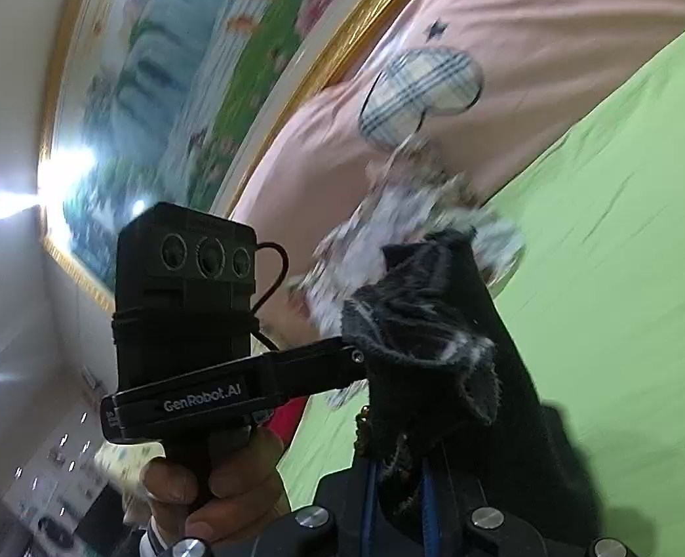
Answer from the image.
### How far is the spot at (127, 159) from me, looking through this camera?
1.200 meters

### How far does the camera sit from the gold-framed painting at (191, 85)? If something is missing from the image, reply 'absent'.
0.960 meters

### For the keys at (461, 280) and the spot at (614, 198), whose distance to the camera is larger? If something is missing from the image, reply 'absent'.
absent

